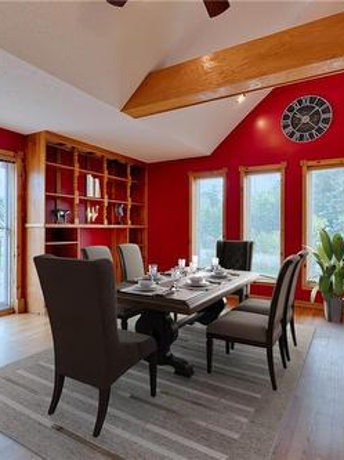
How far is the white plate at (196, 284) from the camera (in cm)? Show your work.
Edge pixels: (186, 284), (209, 284)
True span ≈ 19.2 cm
Span in the image = 209 − 186 = 23 px
Focal length ≈ 330 px
Depth = focal length × true span / span in the image = 330 × 19.2 / 23 = 275.5 cm
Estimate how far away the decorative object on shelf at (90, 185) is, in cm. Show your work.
Edge pixels: (89, 174), (89, 196)
True span ≈ 35.7 cm
Span in the image = 196 − 174 = 22 px
Depth = focal length × true span / span in the image = 330 × 35.7 / 22 = 535.5 cm
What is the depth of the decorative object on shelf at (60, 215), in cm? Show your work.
Edge pixels: (51, 215), (71, 215)
True span ≈ 27.8 cm
Span in the image = 71 − 51 = 20 px
Depth = focal length × true span / span in the image = 330 × 27.8 / 20 = 458.7 cm
